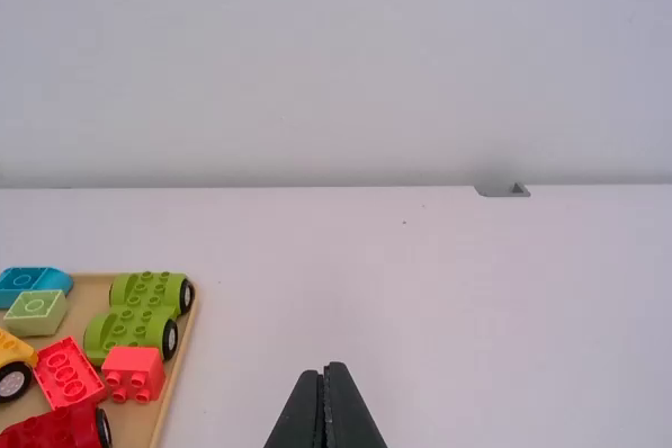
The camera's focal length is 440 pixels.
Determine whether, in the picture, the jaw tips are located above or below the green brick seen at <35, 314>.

Below

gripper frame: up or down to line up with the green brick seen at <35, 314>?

Down

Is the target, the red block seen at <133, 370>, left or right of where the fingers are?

Left

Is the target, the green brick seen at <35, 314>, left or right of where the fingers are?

Left

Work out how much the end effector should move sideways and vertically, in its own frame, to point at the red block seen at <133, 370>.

Left: 12.3 cm, down: 13.4 cm

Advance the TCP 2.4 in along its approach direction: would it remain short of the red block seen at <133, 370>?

Yes

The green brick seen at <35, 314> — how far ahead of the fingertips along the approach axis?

20.6 cm

